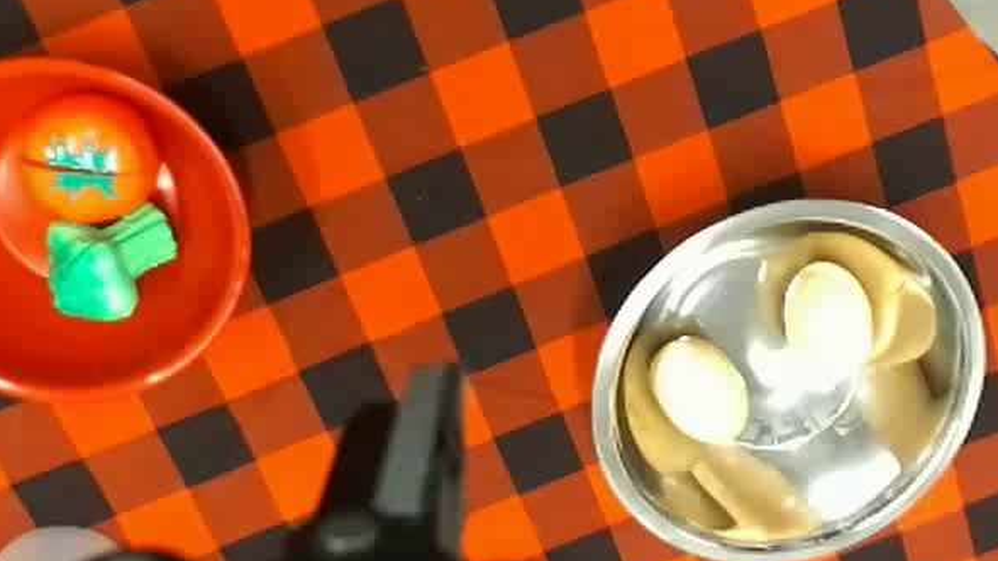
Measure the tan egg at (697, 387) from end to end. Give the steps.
True size ≈ 6.2 cm
Opposite edges: (662, 346), (737, 435)
Size in the image = √((737 - 662)² + (435 - 346)²) = 116 px
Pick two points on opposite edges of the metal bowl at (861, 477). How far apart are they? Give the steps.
True size ≈ 20.8 cm
Opposite edges: (643, 525), (931, 237)
Size in the image = √((931 - 643)² + (525 - 237)²) = 407 px
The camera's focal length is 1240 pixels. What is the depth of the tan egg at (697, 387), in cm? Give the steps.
Depth = focal length × true size / size in the image = 1240 × 6.2 / 116 = 66.3 cm
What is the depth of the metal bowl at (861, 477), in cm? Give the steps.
Depth = focal length × true size / size in the image = 1240 × 20.8 / 407 = 63.4 cm
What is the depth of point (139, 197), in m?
0.577
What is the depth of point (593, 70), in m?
0.615
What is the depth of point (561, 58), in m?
0.610
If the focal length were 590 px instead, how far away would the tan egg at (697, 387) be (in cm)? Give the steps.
Depth = focal length × true size / size in the image = 590 × 6.2 / 116 = 31.5 cm
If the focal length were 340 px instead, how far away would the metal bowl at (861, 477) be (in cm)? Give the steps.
Depth = focal length × true size / size in the image = 340 × 20.8 / 407 = 17.4 cm
